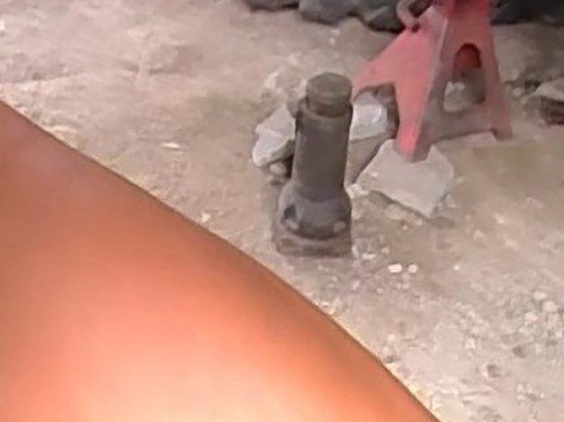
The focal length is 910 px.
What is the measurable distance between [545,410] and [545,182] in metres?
0.347

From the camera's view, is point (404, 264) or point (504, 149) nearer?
point (404, 264)

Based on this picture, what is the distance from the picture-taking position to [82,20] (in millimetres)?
1444

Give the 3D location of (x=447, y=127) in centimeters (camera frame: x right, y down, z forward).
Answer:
(20.8, -10.5, 113.2)

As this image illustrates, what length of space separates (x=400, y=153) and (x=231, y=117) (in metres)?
0.238

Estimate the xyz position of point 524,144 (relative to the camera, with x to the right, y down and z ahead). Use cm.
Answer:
(31.3, -8.6, 116.0)

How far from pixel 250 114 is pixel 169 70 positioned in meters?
0.155

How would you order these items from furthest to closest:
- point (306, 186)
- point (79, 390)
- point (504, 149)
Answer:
point (504, 149) → point (306, 186) → point (79, 390)

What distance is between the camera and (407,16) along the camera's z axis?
1.104 metres

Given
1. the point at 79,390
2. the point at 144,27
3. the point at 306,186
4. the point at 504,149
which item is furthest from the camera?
the point at 144,27

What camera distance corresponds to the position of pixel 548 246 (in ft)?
3.326

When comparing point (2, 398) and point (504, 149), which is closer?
point (2, 398)

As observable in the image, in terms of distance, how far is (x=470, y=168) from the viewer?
1108 millimetres

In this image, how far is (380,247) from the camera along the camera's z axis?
102.7 cm

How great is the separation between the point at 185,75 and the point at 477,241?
493mm

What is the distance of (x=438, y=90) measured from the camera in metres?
1.086

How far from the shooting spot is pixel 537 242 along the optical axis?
1.019 m

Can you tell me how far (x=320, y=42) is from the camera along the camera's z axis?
1.358m

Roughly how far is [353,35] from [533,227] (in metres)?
0.501

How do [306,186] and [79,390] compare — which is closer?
[79,390]

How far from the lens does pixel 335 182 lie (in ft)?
3.160

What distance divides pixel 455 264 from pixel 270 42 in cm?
54.7

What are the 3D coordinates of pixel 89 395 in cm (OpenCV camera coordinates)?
(-4.1, 4.0, 19.9)
